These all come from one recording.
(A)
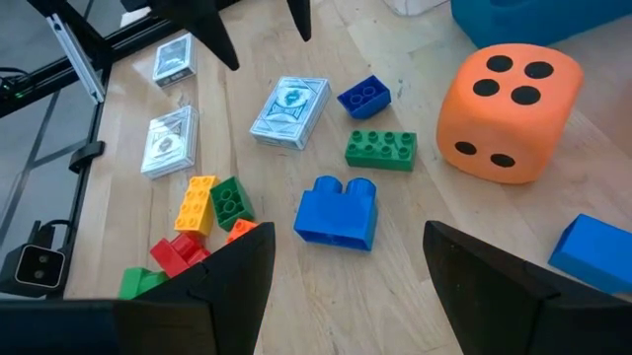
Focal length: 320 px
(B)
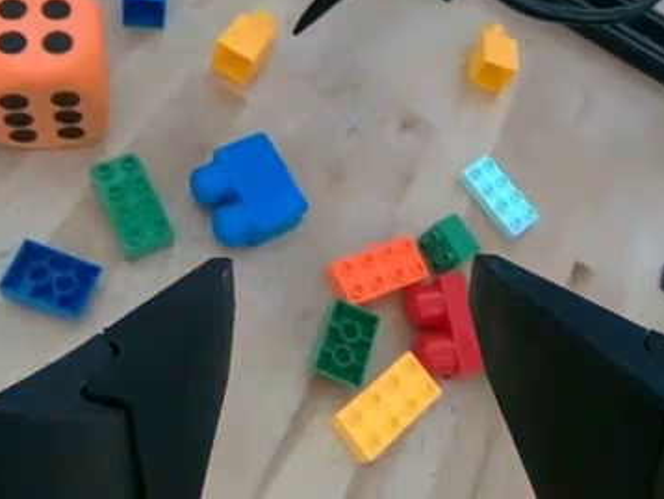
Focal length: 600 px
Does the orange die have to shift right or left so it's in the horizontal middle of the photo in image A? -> left
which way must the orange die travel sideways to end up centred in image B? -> right
